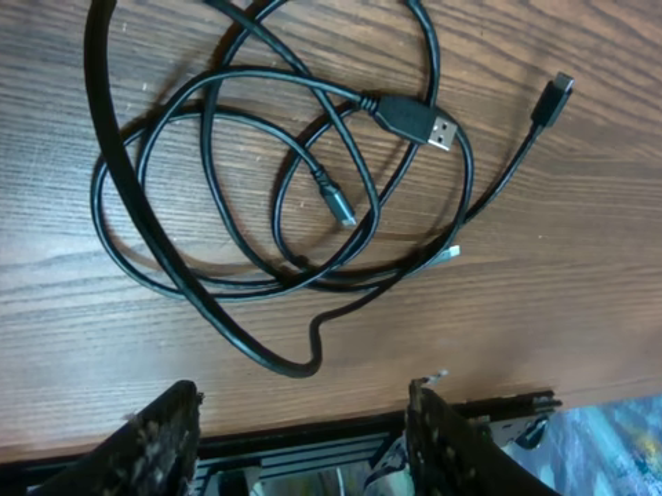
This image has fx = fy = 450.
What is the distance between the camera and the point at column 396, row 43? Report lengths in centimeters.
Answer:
About 20.2 cm.
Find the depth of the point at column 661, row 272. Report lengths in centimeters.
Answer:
About 44.5 cm.
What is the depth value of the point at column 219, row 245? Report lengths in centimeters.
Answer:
About 24.2 cm.
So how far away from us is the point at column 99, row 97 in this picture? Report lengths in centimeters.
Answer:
About 9.1 cm.
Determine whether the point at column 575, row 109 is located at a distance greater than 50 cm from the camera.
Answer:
No.
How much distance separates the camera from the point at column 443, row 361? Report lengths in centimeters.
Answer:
About 41.6 cm.
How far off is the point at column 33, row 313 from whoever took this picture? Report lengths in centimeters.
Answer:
About 22.8 cm.
